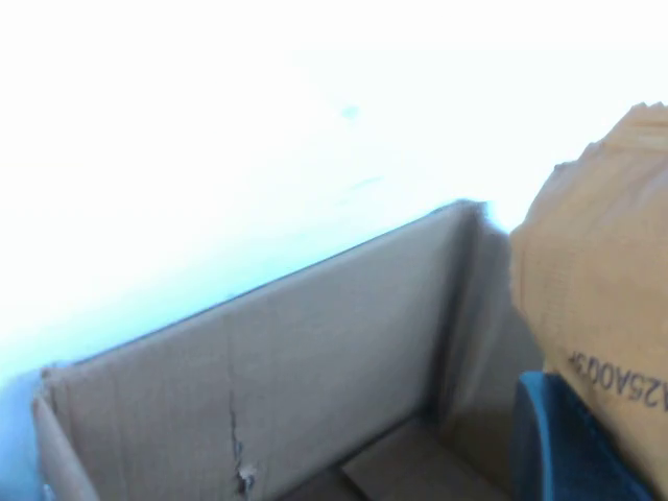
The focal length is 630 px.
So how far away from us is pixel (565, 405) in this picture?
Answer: 3.8 inches
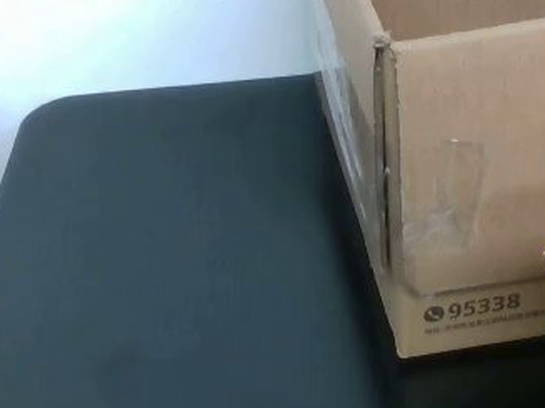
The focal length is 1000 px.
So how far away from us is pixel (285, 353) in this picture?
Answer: 16.2 inches
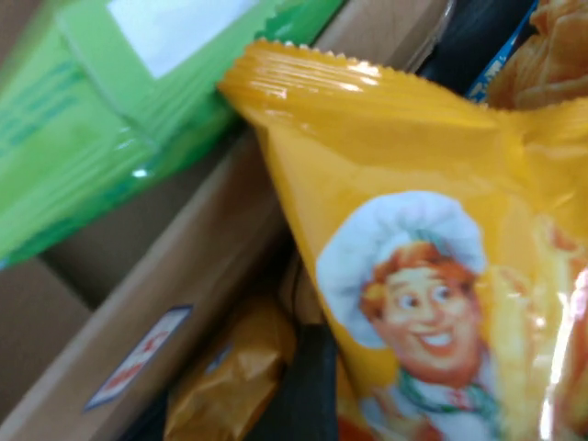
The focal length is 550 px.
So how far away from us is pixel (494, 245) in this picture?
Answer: 3.6 inches
